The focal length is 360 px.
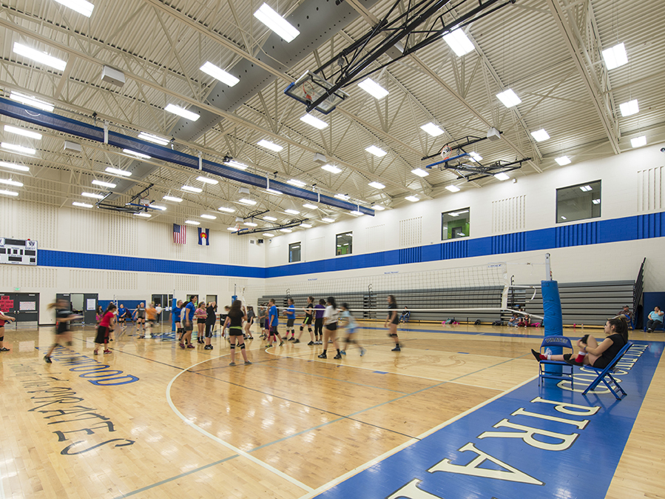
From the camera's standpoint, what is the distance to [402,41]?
10.1 meters

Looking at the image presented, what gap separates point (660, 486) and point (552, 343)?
3.47 metres

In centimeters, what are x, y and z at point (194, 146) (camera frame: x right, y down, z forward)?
(-538, -397, 1380)

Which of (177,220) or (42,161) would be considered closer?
(42,161)

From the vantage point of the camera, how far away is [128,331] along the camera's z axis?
18661 millimetres

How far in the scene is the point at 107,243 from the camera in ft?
81.8

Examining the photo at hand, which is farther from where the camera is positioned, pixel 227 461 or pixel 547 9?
pixel 547 9

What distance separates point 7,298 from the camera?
813 inches

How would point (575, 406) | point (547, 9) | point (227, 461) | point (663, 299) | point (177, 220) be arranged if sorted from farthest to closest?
1. point (177, 220)
2. point (663, 299)
3. point (547, 9)
4. point (575, 406)
5. point (227, 461)

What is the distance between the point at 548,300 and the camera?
6.85 m

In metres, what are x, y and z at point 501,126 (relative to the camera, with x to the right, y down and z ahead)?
(7.06, -5.13, 15.62)

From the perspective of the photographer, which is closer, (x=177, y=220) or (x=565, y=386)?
(x=565, y=386)

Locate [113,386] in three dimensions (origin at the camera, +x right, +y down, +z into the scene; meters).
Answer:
(-3.95, 2.47, 6.34)

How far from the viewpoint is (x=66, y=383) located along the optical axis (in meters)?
6.51

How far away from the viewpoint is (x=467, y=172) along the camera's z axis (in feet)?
60.4

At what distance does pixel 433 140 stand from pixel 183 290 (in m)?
21.8

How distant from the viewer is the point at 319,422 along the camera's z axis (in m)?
4.58

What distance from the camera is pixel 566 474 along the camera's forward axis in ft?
10.7

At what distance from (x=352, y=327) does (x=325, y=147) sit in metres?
8.86

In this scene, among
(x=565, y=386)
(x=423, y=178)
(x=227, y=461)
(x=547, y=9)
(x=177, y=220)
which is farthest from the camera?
(x=177, y=220)

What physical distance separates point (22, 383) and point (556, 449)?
853cm

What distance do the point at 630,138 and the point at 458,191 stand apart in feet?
25.9

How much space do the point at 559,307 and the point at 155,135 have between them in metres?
12.7
